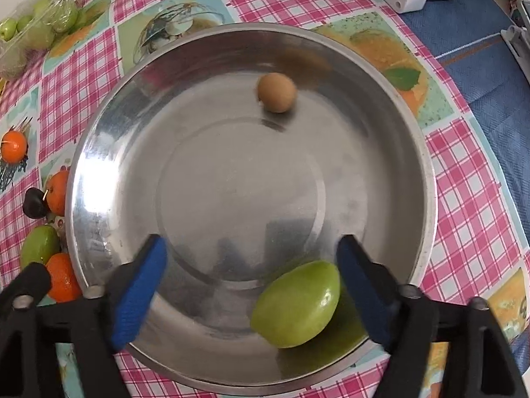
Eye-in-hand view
toward the green mango near 296,305, the camera-relative depth direction for the small brown round fruit near 277,92: closer
If the robot picked up the small brown round fruit near 277,92, it would carry it to the steel bowl near 420,147 by moving it to the right in the frame.
Left/right direction to push the green mango near 296,305 to the steel bowl near 420,147: right.
In image terms, the vertical direction the steel bowl near 420,147 must move to reach the green mango near 296,305 is down.
In image terms, the vertical direction the green mango near 296,305 must move to reach the small brown round fruit near 277,92 is up.
